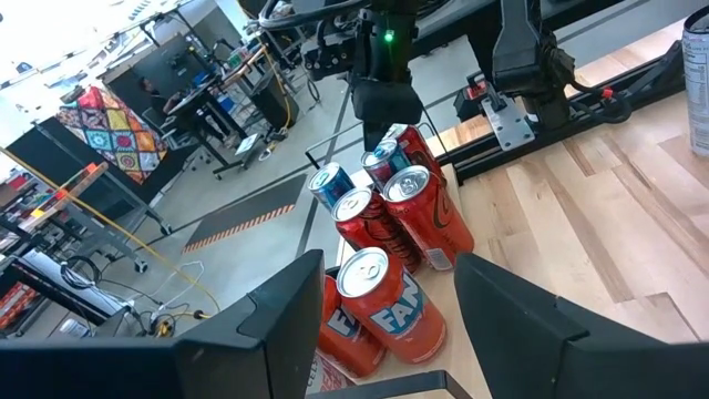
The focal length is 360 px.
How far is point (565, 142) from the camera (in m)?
0.537
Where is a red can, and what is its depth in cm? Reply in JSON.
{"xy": [366, 223], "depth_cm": 39.8}
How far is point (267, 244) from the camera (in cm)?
267.2
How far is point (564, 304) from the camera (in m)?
0.070
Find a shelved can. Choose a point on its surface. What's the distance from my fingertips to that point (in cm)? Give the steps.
Where the fingertips would meet: at (391, 265), depth ~ 11.0 cm
Shelved can: at (330, 183), depth ~ 46.6 cm
Ahead = object depth - fingertip depth = 46.6 - 11.0 = 35.6 cm
Right of the fingertips ~ -4.5 cm
Down from the fingertips ~ -4.4 cm
Total distance = sqrt(ahead**2 + right**2 + down**2) = sqrt(35.6**2 + (-4.5)**2 + (-4.4)**2) = 36.2 cm
